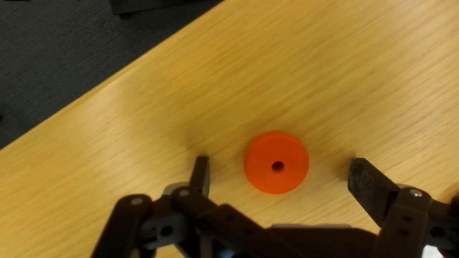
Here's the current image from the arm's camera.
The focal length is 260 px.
Does a 1.6 cm opening suffice to grasp the round orange block @ (x=276, y=158) across its width? Reply YES or NO.
NO
